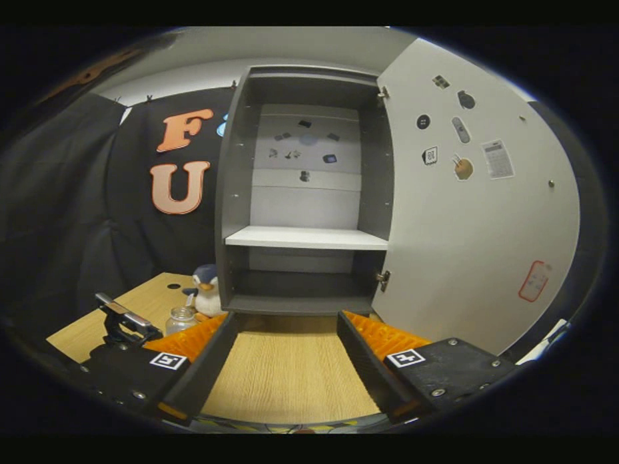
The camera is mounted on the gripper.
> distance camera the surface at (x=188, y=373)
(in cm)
About 5.8 cm.
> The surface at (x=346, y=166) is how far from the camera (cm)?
About 81.8 cm.
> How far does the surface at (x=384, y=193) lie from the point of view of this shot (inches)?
About 23.1 in.
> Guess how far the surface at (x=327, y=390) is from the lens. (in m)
About 0.340 m.
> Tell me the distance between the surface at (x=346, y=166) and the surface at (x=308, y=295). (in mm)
About 577 mm.
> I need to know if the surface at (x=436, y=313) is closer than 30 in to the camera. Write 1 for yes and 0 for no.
1
